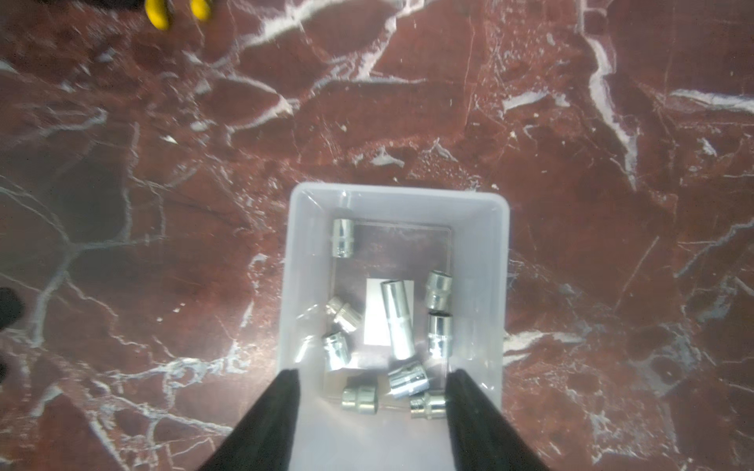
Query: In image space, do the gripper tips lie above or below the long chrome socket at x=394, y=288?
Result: Below
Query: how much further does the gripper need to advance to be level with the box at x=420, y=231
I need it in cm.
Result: 11.9 centimeters
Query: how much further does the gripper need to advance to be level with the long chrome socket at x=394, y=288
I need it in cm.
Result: 9.8 centimeters
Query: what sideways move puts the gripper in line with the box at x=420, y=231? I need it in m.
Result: 0.037 meters to the right
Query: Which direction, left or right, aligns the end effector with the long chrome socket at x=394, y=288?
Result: Right
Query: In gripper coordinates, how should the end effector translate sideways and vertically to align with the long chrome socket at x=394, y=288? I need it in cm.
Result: 1.7 centimeters to the right and 3.7 centimeters down
